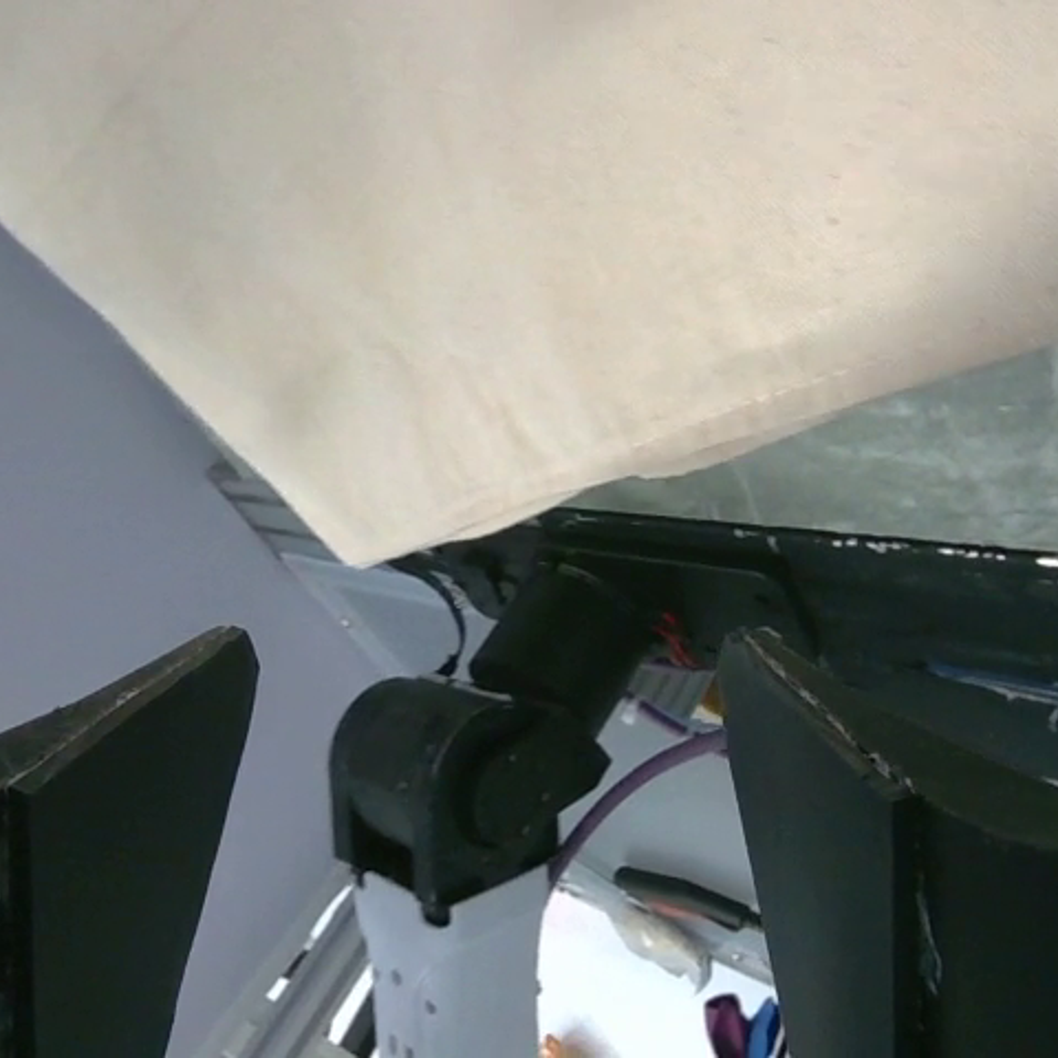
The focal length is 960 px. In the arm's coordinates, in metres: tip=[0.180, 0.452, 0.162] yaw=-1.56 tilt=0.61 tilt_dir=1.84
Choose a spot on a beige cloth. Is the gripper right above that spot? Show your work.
Beige cloth: pixel (510, 247)
Where the gripper would land: (654, 424)
Gap right in the image ~ -0.041 m
Gap up in the image ~ 0.010 m
Image right, in the arm's axes = (cos(yaw), sin(yaw)) = (cos(-1.56), sin(-1.56)) = (0.011, -1.000)
Image up, in the arm's axes = (-sin(yaw), cos(yaw)) = (1.000, 0.011)
Move = gap right * image right + gap up * image up = -0.041 * (0.011, -1.000) + 0.010 * (1.000, 0.011) = (0.010, 0.041) m
New position = tip + move = (0.180, 0.452) + (0.010, 0.041) = (0.190, 0.493) m
Distance to move = sqrt(0.010**2 + 0.041**2) = 0.042 m
Lined up (within 0.02 m)? 0.042 >= 0.02, so no
